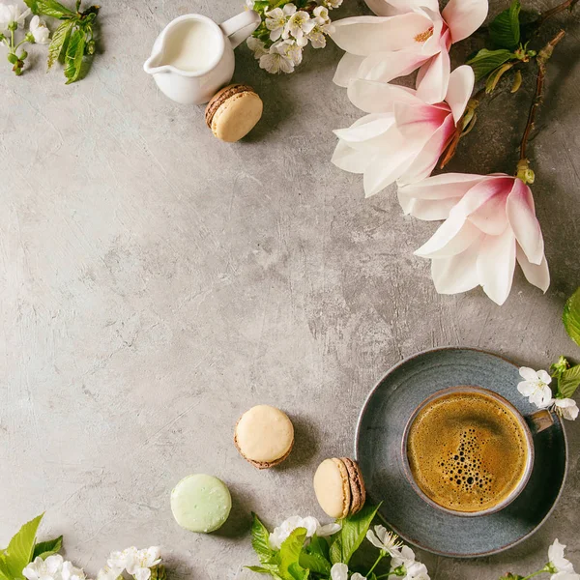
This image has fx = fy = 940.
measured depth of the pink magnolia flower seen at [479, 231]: 66.2 cm.
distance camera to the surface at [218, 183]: 71.6 cm.
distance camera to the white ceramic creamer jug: 67.2 cm.
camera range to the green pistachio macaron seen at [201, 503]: 70.0 cm.
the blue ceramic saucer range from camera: 69.4 cm.
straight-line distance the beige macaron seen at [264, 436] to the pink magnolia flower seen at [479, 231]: 21.6 cm.
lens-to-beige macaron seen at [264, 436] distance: 69.7 cm.
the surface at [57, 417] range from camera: 72.0 cm.
